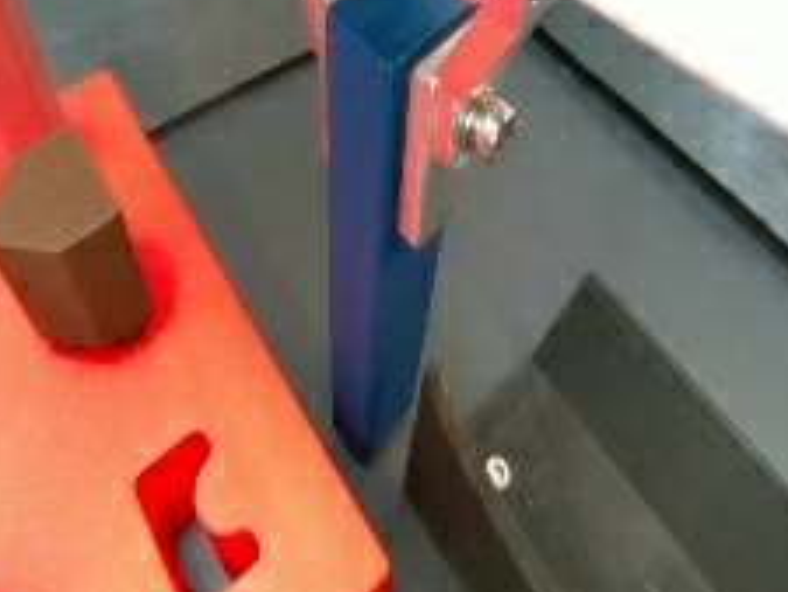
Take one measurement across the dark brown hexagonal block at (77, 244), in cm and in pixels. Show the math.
True span ≈ 3.9 cm
Edges: (8, 281), (119, 222)
Apparent span = √((119 − 8)² + (281 − 222)²) = 126 px
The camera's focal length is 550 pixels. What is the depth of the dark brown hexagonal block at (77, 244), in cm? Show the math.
Depth = focal length × true span ÷ apparent span = 550 × 3.9 ÷ 126 = 17.0 cm
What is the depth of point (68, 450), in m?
0.186
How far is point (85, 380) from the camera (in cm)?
19.8
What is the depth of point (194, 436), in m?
0.192
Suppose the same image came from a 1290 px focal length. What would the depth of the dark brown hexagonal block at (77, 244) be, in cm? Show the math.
Depth = focal length × true span ÷ apparent span = 1290 × 3.9 ÷ 126 = 39.9 cm
